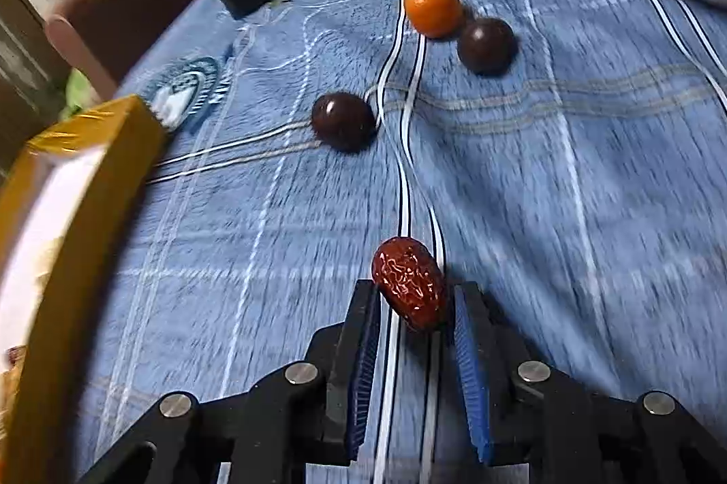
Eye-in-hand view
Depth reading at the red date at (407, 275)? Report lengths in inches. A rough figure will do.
5 inches
